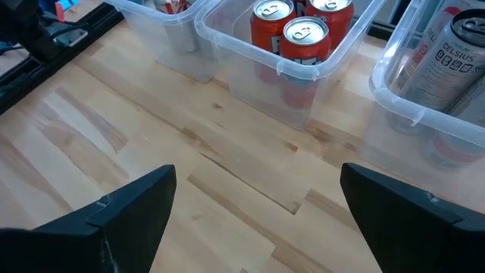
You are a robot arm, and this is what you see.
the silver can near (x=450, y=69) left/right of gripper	Right.
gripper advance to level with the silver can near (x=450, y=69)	15.8 centimeters.
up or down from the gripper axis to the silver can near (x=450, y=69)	Up.
